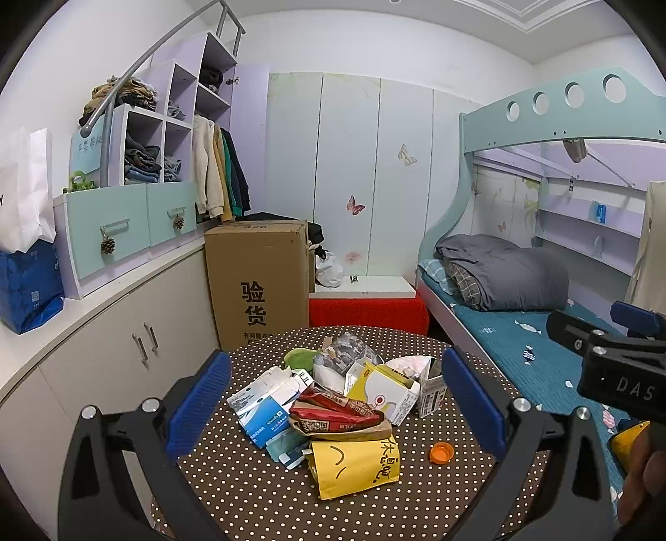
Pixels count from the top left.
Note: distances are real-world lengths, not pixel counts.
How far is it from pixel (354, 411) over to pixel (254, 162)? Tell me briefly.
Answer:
Looks like 155 centimetres.
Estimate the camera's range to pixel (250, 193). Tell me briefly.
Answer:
About 149 centimetres.
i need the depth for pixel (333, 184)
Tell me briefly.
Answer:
Around 160 centimetres.
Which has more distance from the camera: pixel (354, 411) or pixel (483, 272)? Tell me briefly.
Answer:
It would be pixel (483, 272).
